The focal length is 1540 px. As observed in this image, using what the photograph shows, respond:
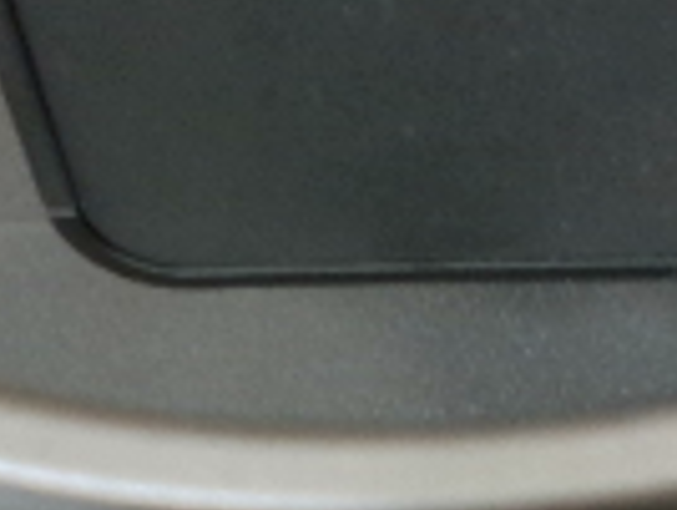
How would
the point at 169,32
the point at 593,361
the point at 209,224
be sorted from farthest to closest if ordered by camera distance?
1. the point at 593,361
2. the point at 209,224
3. the point at 169,32

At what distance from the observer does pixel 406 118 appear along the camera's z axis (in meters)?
0.213

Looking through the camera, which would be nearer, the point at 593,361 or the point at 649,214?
the point at 649,214

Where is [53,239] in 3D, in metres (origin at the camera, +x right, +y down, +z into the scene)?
(-0.072, -0.004, 0.386)

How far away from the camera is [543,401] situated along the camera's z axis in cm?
34.5

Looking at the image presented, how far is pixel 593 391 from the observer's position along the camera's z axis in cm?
34.7

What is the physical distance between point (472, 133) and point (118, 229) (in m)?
0.058

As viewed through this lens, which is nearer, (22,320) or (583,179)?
(583,179)

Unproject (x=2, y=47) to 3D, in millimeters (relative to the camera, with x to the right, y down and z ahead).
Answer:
(-46, -28, 210)

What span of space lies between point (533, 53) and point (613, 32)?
0.034 ft

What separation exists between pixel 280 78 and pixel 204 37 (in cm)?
1.2

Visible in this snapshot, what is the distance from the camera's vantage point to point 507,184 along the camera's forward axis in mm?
222

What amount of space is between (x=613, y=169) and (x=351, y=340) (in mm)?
149

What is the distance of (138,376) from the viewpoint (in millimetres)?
359

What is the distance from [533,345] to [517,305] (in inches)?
0.48

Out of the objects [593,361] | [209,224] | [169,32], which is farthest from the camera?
[593,361]

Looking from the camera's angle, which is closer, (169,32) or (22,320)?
(169,32)

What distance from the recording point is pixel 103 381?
1.178 feet

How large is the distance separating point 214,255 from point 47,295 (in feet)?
0.481

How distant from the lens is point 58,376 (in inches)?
14.20

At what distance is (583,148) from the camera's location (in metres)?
0.215

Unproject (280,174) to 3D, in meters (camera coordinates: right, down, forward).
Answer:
(-0.008, -0.012, 0.224)

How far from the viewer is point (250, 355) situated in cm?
35.9
